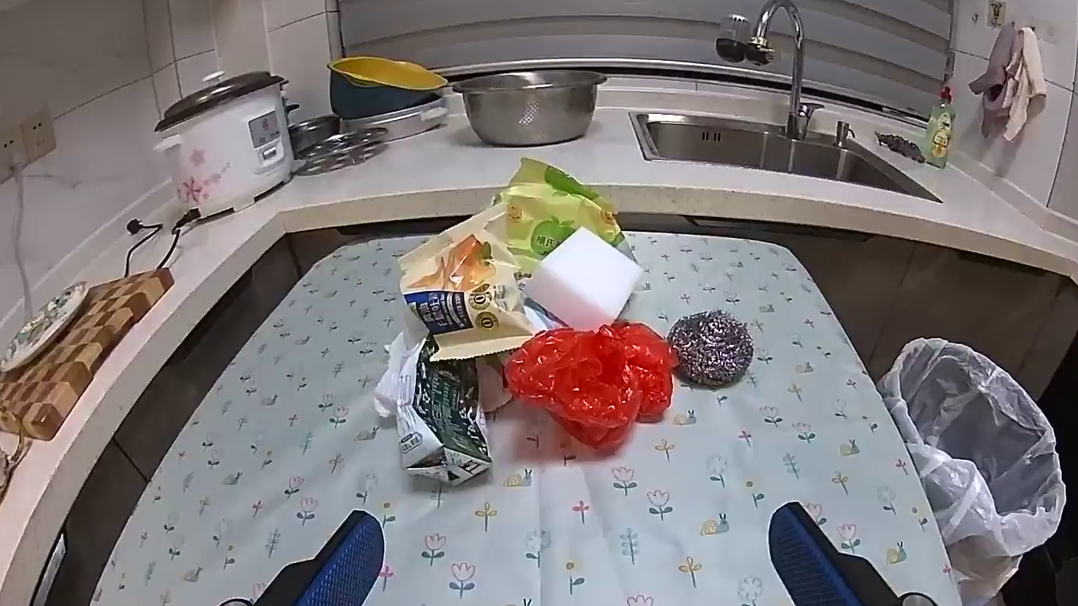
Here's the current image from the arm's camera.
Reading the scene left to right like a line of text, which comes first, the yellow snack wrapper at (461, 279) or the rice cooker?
the rice cooker
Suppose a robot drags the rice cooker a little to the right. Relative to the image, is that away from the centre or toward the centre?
toward the centre
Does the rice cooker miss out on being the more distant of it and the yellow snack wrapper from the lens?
no
